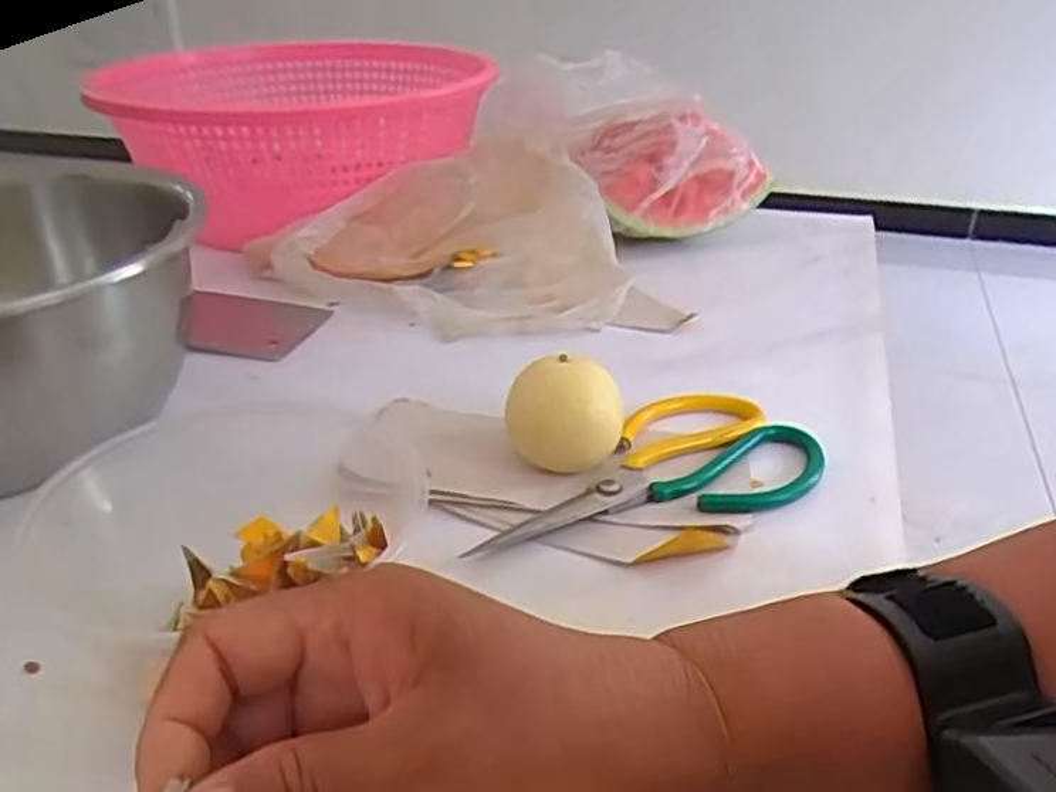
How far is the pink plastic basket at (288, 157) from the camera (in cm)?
73.4
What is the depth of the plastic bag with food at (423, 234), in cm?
61.5
